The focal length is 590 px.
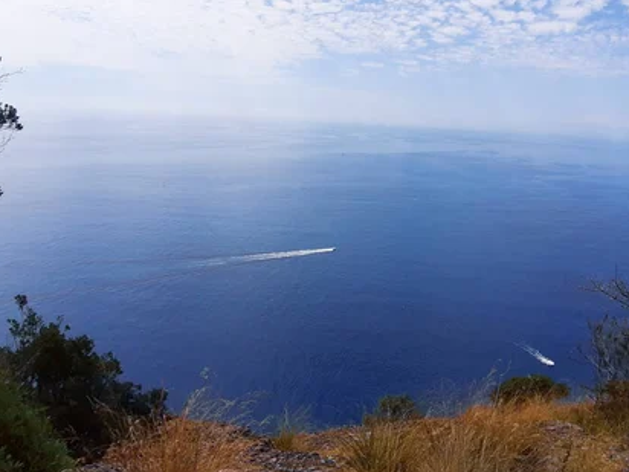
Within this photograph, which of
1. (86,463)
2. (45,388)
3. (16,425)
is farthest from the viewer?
(45,388)

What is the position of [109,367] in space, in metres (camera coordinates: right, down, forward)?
(-3.29, 2.10, 9.78)

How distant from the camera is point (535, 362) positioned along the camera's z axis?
27843mm

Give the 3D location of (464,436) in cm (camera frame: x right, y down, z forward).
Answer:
(101, 133, 392)

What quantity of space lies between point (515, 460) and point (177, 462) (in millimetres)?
2210

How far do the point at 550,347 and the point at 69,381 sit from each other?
27.5m

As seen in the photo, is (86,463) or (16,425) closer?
(16,425)

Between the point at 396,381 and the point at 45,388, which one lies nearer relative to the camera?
the point at 45,388

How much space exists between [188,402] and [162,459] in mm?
549

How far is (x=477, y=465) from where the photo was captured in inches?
141

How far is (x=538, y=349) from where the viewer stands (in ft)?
99.7

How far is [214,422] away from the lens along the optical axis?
380cm

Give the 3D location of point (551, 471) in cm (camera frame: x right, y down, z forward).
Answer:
(159, 156, 391)

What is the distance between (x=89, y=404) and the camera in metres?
8.35

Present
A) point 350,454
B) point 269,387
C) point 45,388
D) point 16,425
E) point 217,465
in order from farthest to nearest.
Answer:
point 269,387 > point 45,388 > point 350,454 > point 217,465 > point 16,425

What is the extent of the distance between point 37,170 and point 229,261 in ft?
170

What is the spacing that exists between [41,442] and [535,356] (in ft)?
96.8

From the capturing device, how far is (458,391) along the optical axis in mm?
7330

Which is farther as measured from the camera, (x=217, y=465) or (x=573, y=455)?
(x=573, y=455)

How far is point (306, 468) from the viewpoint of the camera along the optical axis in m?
4.41

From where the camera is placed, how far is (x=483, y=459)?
3.63m

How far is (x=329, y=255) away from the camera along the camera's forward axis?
43.6 meters

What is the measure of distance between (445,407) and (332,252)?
38312 millimetres
